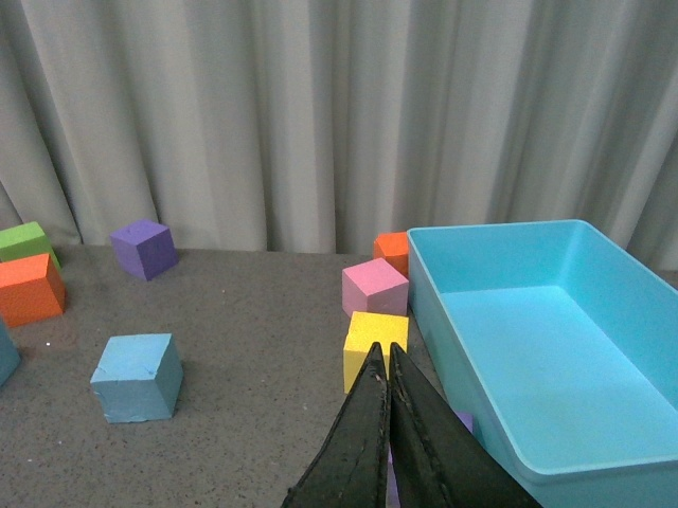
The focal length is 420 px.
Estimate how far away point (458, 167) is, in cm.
63.5
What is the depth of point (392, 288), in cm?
48.9
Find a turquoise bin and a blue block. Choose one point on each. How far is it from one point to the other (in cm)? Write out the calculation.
Turquoise bin: at (549, 330), depth: about 50.9 cm
Blue block: at (138, 376), depth: about 37.4 cm
Gap across the image: about 43.4 cm
Depth gap = 50.9 - 37.4 = 13.5 cm
Distance = sqrt(gap across the image^2 + depth gap^2) = sqrt(43.4^2 + 13.5^2) = 45.5 cm
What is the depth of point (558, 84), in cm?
57.1
